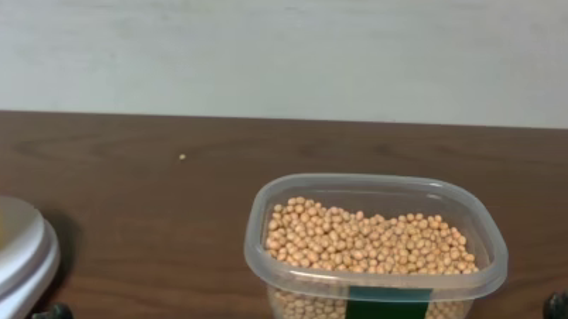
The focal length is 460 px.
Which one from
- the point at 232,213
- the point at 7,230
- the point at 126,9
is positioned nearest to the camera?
the point at 7,230

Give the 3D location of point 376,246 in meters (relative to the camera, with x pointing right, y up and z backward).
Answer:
(0.062, -0.058, -0.298)

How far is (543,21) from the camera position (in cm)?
56.0

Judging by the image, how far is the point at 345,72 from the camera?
23.56 inches

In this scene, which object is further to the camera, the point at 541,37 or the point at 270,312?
the point at 541,37

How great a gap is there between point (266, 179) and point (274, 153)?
62 millimetres

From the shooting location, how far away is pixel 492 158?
522 mm

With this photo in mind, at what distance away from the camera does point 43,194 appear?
460 mm

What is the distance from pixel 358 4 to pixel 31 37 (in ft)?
1.331

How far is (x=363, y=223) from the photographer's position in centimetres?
32.1

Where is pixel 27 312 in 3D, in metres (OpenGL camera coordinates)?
(-0.172, -0.103, -0.306)

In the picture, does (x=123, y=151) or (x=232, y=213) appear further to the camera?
(x=123, y=151)

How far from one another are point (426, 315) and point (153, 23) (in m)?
0.475

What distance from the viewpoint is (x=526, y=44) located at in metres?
0.574

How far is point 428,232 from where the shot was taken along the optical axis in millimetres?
317

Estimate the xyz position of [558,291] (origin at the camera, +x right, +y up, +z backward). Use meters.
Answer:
(0.207, -0.099, -0.330)

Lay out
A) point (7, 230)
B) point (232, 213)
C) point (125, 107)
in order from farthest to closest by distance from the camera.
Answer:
point (125, 107)
point (232, 213)
point (7, 230)

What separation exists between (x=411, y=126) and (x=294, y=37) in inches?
7.52

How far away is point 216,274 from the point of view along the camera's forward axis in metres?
0.353

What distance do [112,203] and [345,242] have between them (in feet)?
0.824

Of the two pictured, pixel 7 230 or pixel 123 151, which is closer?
pixel 7 230

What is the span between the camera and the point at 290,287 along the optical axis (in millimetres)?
253

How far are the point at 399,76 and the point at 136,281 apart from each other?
41.5 cm
